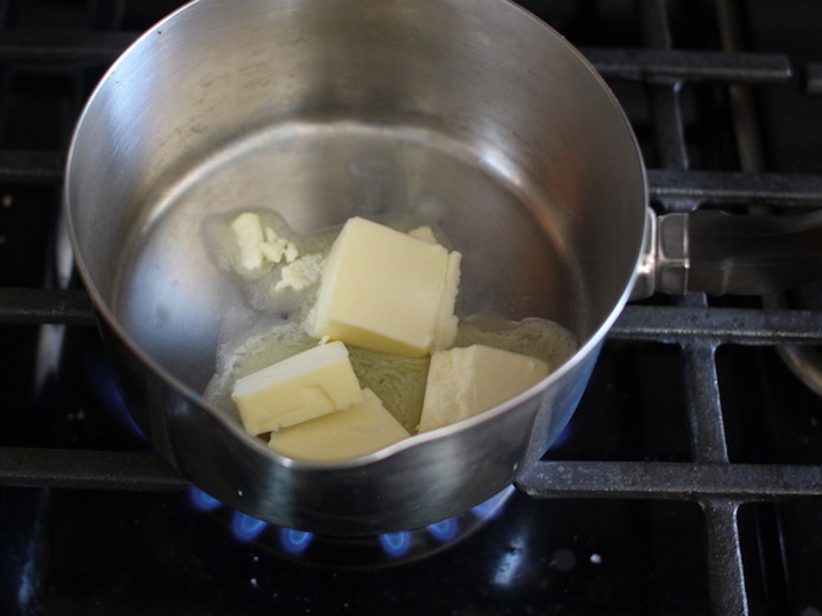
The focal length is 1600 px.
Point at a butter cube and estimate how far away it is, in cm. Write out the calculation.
Pixel: (387, 291)
Edge pixels: (321, 275), (454, 308)
Size in pixels = sqrt((454 - 321)^2 + (308 - 275)^2) = 137 px
Physical size ≈ 3.8 cm
Distance from the camera = focal length * physical size / size in pixels = 1600 * 3.8 / 137 = 44.4 cm
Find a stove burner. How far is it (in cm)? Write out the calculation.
Pixel: (352, 546)
Edge pixels: (190, 502), (496, 516)
Size in pixels = sqrt((496 - 190)^2 + (516 - 502)^2) = 306 px
Physical size ≈ 8.0 cm
Distance from the camera = focal length * physical size / size in pixels = 1600 * 8.0 / 306 = 41.8 cm
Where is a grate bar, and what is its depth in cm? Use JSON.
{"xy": [726, 326], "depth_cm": 42.7}
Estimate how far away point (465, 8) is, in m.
0.464
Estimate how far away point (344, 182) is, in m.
0.497
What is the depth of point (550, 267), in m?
0.480
